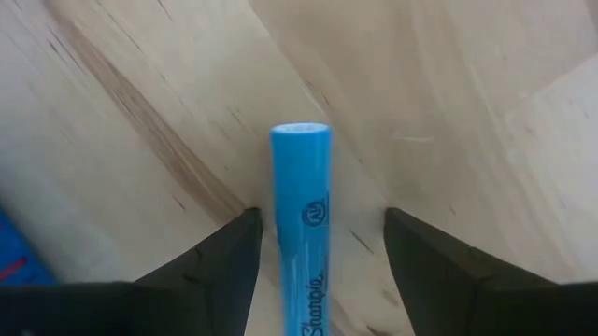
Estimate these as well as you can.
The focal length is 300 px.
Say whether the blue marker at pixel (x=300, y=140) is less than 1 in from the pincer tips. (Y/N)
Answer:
N
